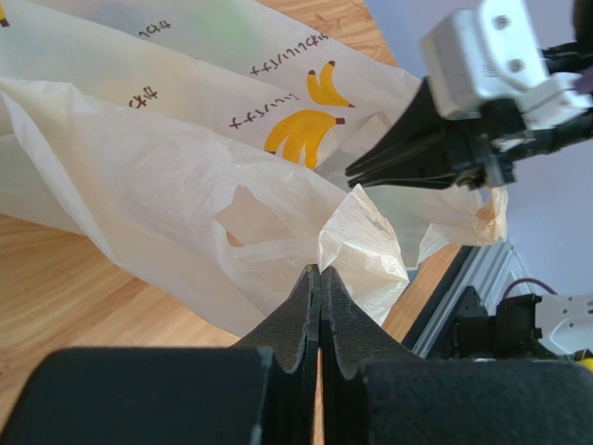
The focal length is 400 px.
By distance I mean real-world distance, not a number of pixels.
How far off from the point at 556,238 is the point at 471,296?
0.840 feet

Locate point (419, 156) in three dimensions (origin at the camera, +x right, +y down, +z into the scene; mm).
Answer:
(79, -42, 254)

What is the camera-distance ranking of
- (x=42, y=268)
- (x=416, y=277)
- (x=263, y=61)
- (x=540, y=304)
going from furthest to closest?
(x=416, y=277)
(x=540, y=304)
(x=263, y=61)
(x=42, y=268)

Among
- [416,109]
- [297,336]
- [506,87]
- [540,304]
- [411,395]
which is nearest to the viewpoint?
[411,395]

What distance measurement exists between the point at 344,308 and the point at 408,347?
0.500 m

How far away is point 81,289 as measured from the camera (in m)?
0.325

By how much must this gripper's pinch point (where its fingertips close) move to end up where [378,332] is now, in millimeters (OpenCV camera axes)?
(9, 4, -62)

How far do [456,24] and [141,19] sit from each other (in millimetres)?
312

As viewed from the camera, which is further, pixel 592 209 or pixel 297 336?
pixel 592 209

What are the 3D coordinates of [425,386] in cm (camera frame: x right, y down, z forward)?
(1.0, 1.3, 3.1)

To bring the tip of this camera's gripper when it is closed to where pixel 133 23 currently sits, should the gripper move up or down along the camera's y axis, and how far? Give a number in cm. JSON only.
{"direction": "up", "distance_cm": 20.2}

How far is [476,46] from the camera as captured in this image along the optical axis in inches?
6.58

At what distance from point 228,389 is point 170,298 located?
354 millimetres

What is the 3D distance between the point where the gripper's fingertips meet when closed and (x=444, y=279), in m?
0.553

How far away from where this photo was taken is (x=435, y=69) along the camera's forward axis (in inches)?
7.52

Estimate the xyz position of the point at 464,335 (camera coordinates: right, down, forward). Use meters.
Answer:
(0.251, 0.169, 0.580)

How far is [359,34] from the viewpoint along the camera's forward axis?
0.652 m

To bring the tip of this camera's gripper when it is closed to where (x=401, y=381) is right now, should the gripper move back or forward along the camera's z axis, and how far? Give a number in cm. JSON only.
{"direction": "back", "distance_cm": 11.7}

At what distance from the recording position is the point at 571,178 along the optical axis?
682 millimetres

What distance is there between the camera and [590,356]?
0.844 metres

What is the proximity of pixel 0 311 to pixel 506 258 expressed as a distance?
804 millimetres

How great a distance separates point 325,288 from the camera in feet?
0.394

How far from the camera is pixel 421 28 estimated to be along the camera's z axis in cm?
69.6

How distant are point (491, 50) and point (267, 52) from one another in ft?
0.814

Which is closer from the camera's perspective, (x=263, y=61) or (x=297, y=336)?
(x=297, y=336)

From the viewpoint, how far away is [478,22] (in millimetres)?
162

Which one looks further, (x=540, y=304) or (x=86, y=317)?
(x=540, y=304)
